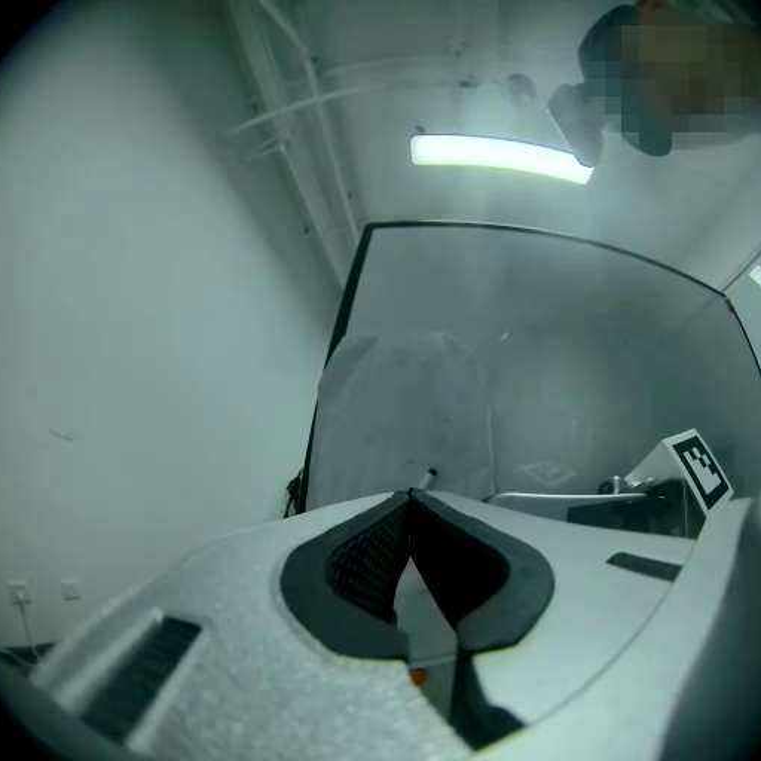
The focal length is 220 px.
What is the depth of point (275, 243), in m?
1.689
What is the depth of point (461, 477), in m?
0.231
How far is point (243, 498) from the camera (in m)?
1.308
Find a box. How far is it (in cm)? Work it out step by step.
Position in the image: (409, 407)
Edge pixels: (315, 423), (490, 412)
Size in pixels = √((490 − 315)² + (423 − 412)²) = 175 px
Physical size ≈ 21.2 cm
Depth = focal length × physical size / size in pixels = 220 × 21.2 / 175 = 26.7 cm
